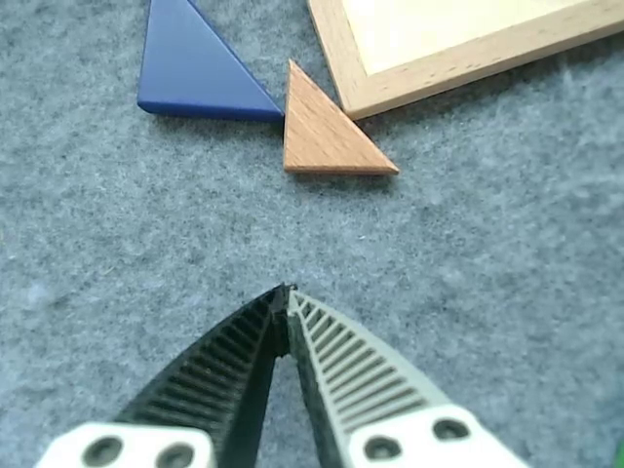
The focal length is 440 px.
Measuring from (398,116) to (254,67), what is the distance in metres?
0.049

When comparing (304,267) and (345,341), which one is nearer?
(345,341)

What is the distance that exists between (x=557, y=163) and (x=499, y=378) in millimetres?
65

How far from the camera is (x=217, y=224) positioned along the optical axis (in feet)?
0.464

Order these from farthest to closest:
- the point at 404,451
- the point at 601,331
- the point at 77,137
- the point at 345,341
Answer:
1. the point at 77,137
2. the point at 601,331
3. the point at 345,341
4. the point at 404,451

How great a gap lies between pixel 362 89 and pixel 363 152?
0.063ft

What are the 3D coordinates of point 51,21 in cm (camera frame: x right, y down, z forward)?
(-9.2, -7.5, 15.6)

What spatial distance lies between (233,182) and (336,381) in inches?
3.00

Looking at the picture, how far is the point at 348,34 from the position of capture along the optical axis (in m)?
0.133

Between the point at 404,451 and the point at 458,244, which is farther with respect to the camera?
the point at 458,244

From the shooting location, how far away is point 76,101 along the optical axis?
15.2 centimetres

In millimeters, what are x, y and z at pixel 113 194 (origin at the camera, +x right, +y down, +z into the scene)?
(-66, -13, 147)

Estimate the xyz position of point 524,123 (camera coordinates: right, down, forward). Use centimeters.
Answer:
(6.3, -3.3, 13.2)

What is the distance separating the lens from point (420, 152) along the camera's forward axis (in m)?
0.135

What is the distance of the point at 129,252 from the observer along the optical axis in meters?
0.144

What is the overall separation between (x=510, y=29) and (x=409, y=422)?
0.366ft

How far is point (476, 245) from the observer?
130 millimetres

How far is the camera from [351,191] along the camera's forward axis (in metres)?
0.137

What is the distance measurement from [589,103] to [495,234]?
0.047 m

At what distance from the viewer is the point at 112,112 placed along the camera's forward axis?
0.150 meters

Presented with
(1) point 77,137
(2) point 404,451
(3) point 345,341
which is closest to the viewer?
(2) point 404,451

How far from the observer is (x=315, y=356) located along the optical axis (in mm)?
99

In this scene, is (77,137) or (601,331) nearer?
(601,331)
